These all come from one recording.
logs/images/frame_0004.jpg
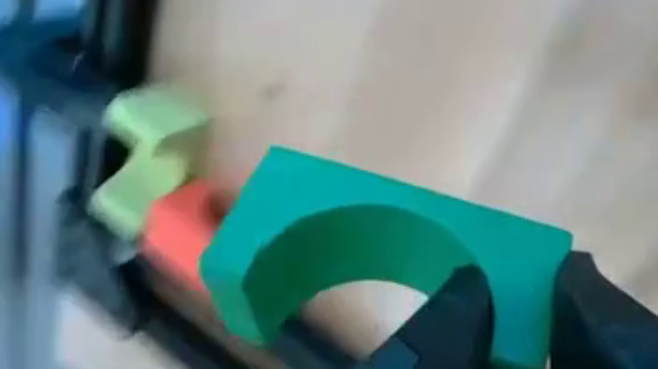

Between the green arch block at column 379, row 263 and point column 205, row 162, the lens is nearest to the green arch block at column 379, row 263.
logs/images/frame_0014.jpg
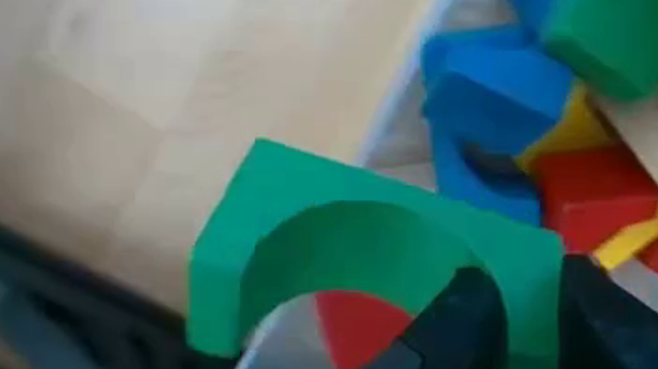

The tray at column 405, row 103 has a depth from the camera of 8.1 in.
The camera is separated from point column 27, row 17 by 8.5 in.
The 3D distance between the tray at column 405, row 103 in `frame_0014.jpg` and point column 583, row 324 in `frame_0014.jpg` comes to 5.5 in.
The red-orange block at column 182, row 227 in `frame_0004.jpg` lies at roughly 11.2 in from the camera.
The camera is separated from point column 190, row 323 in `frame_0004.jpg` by 13.7 in.
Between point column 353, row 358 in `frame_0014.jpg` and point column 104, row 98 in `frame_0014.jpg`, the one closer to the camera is point column 353, row 358 in `frame_0014.jpg`.
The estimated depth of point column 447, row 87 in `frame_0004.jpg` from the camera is 8.6 in.
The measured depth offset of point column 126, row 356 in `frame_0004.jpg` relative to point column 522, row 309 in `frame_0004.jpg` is 13.0 in.
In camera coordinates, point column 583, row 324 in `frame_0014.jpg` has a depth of 3.0 in.
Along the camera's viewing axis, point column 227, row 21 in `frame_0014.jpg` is 8.3 in out.
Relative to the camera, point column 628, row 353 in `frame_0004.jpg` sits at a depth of 2.5 in.
